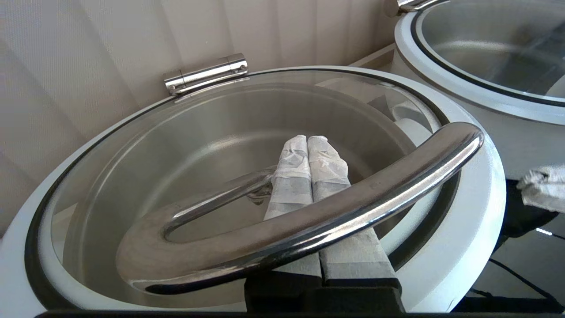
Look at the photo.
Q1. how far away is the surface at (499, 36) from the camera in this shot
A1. 528mm

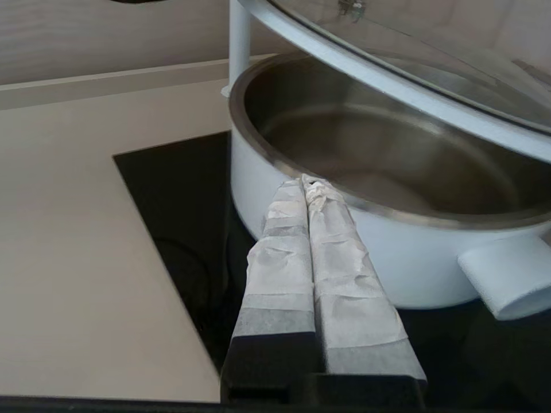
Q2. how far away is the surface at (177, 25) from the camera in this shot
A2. 618mm

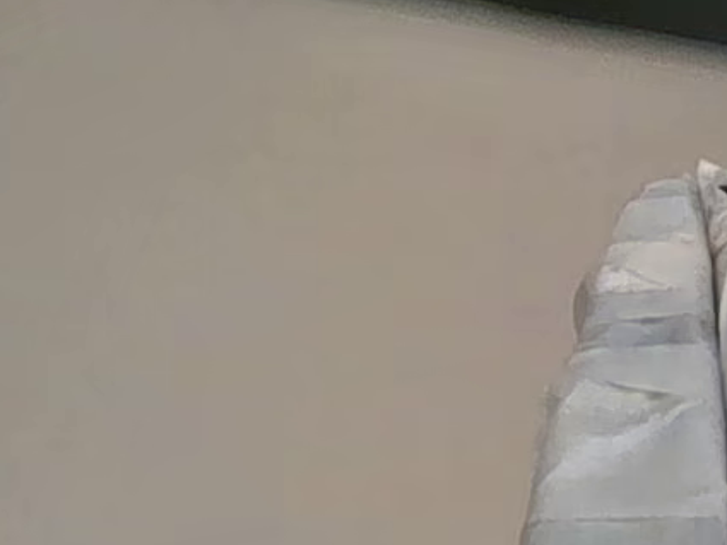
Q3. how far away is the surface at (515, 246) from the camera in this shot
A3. 282mm

